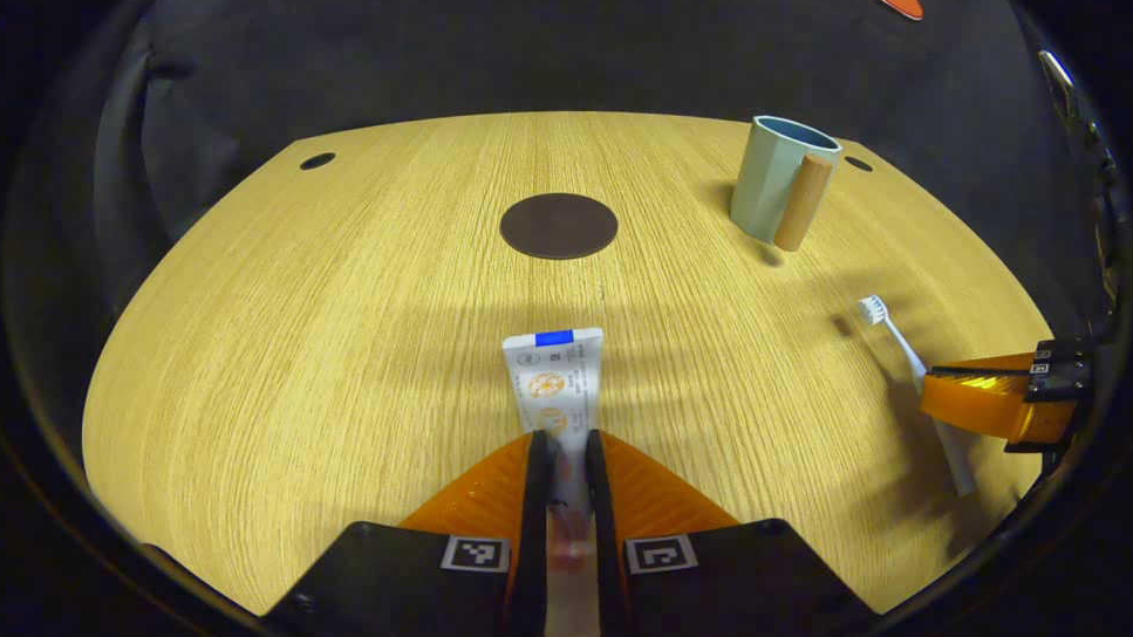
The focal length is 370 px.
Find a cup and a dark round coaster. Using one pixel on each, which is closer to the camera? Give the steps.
Cup: pixel (784, 139), depth ≈ 22.5 cm
Dark round coaster: pixel (554, 224), depth ≈ 30.2 cm
Compare the depths: 22.5 < 30.2
Closer to the camera: cup
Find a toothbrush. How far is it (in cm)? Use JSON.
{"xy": [873, 306], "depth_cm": 19.5}
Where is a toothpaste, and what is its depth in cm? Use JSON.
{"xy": [554, 356], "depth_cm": 12.6}
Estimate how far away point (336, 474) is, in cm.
13.7
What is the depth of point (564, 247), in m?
0.278
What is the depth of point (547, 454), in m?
0.124
